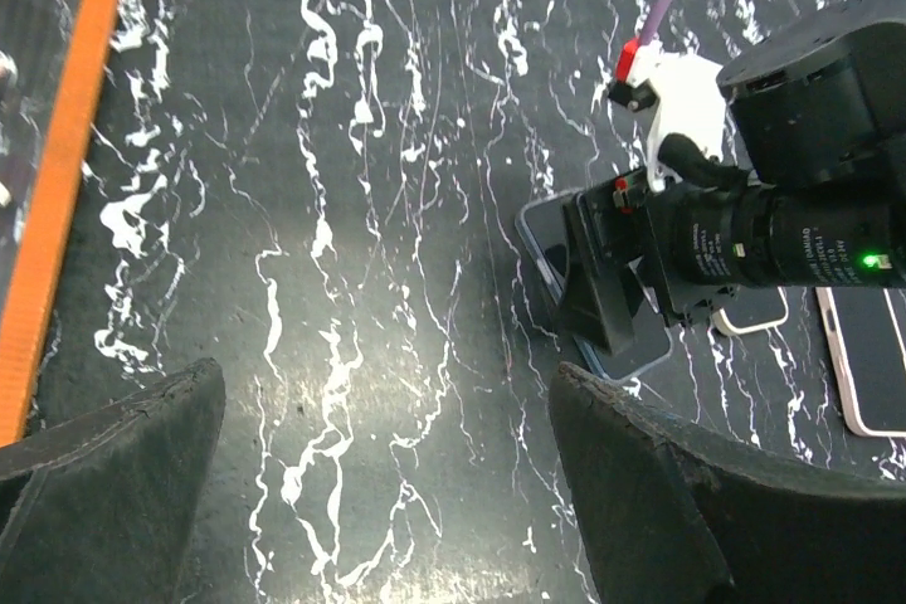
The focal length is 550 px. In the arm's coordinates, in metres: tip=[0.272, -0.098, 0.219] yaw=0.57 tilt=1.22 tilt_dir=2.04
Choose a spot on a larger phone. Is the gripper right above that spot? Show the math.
Larger phone: pixel (539, 223)
Going straight down, the gripper lands at: (297, 436)
Offset right in the image ≈ 0.176 m
Offset up in the image ≈ 0.167 m
Image right, in the arm's axes = (cos(yaw), sin(yaw)) = (cos(0.57), sin(0.57)) = (0.842, 0.540)
Image up, in the arm's axes = (-sin(yaw), cos(yaw)) = (-0.540, 0.842)
Move = offset right · image right + offset up · image up = 0.176 · (0.842, 0.540) + 0.167 · (-0.540, 0.842) = (0.058, 0.236) m
Goal = tip + move = (0.272, -0.098) + (0.058, 0.236) = (0.330, 0.138) m
Length of the move = √(0.058² + 0.236²) = 0.243 m
Lined up (within 0.02 m)? 0.243 ≥ 0.02, so no
